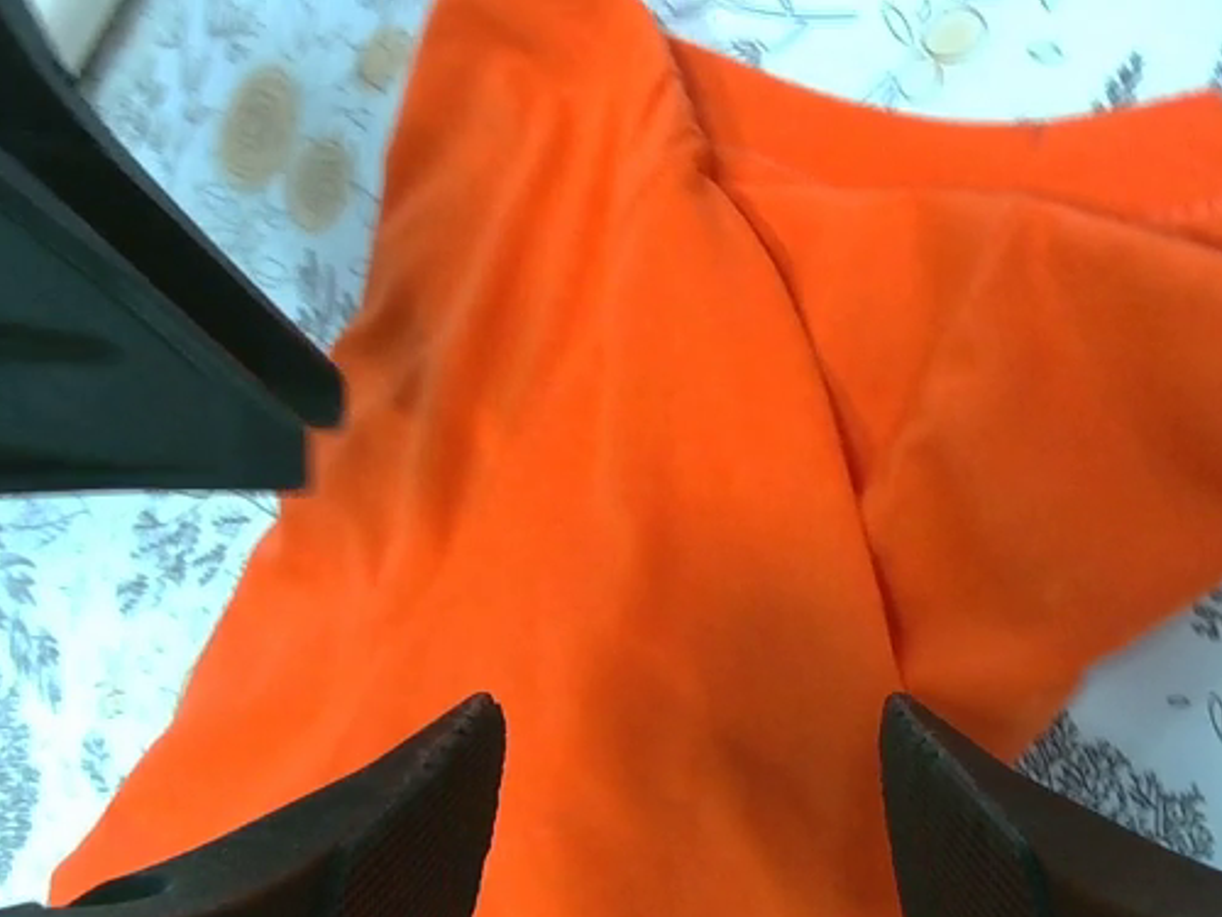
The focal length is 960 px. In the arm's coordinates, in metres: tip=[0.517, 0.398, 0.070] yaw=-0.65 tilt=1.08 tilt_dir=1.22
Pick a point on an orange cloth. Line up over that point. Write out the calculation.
Orange cloth: pixel (775, 404)
Going straight down, the gripper lands at: (772, 712)
Offset right in the image ≈ 0.003 m
Offset up in the image ≈ 0.057 m
Image right, in the arm's axes = (cos(yaw), sin(yaw)) = (cos(-0.65), sin(-0.65)) = (0.796, -0.605)
Image up, in the arm's axes = (-sin(yaw), cos(yaw)) = (0.605, 0.796)
Move = offset right * image right + offset up * image up = 0.003 * (0.796, -0.605) + 0.057 * (0.605, 0.796) = (0.037, 0.044) m
Target = tip + move = (0.517, 0.398) + (0.037, 0.044) = (0.554, 0.442) m
Length of the move = sqrt(0.037^2 + 0.044^2) = 0.057 m
Lined up before the move (within 0.02 m)? 0.057 >= 0.02, so no
